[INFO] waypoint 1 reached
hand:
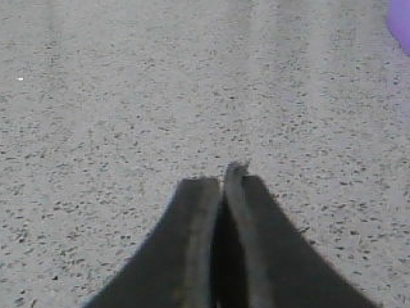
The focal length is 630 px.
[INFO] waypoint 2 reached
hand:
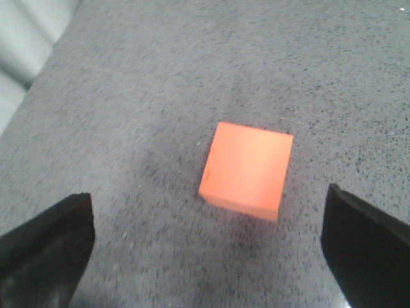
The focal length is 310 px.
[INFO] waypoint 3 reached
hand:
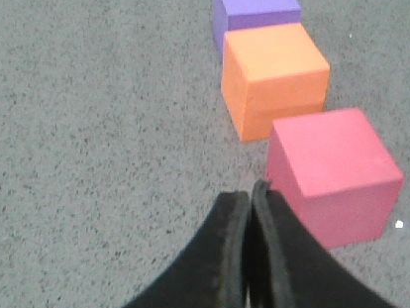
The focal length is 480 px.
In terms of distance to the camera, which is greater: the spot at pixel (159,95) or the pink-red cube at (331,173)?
The spot at pixel (159,95).
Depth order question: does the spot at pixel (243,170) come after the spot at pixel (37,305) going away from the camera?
Yep.
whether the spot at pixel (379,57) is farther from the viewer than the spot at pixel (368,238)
Yep.
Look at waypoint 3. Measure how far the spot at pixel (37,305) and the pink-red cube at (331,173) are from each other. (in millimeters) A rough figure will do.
173mm.
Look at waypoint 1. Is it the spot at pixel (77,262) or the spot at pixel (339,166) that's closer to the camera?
The spot at pixel (77,262).
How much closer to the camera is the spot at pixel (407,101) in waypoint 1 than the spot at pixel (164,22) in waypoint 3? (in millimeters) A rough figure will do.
119mm.
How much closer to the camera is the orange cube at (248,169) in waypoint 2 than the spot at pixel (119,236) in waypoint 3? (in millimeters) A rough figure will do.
67mm.
